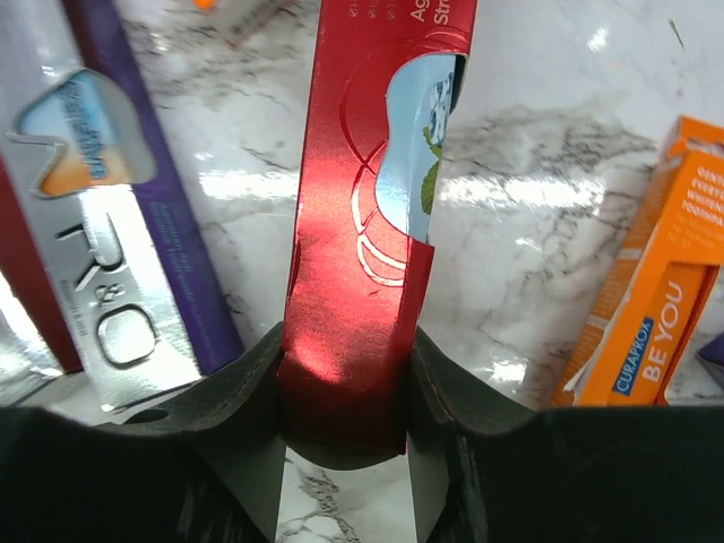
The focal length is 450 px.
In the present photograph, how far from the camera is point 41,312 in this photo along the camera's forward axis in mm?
181

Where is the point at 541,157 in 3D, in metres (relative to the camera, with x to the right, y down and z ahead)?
(0.079, -0.052, 0.197)

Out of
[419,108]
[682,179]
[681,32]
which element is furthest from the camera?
[681,32]

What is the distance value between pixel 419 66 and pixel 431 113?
0.48 inches

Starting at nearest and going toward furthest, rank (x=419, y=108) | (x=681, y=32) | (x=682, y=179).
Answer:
(x=419, y=108) < (x=682, y=179) < (x=681, y=32)

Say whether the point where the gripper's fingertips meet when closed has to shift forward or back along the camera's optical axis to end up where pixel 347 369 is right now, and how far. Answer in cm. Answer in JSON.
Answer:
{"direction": "back", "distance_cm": 3.8}

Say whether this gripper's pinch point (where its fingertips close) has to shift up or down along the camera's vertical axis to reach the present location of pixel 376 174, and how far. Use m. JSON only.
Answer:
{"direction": "up", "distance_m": 0.044}

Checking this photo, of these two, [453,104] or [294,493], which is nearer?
[453,104]

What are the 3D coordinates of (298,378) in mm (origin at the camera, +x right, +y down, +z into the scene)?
(-17, 27, 113)

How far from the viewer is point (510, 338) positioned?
202mm

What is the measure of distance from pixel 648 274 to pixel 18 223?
0.840ft

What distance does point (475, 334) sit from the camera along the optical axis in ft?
0.668

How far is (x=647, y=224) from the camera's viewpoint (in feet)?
0.562

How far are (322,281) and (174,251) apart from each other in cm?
10.0

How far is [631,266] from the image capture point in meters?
0.171

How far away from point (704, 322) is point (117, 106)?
0.881 feet

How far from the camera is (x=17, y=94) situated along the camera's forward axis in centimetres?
17.4

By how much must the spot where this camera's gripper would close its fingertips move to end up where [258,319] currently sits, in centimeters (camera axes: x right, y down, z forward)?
(-4.5, 0.2, 6.3)

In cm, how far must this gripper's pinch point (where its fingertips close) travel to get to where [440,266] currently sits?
7.2

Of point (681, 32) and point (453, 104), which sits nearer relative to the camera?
point (453, 104)

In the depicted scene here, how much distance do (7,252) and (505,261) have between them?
214mm

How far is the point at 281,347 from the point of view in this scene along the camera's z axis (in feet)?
0.384

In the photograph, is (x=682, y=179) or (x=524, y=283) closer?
(x=682, y=179)

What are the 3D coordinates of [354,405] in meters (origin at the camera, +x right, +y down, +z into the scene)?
(-0.003, 0.033, 0.111)

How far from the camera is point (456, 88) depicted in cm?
11.5

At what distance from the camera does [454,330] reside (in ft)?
0.671

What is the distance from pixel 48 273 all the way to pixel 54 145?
0.051m
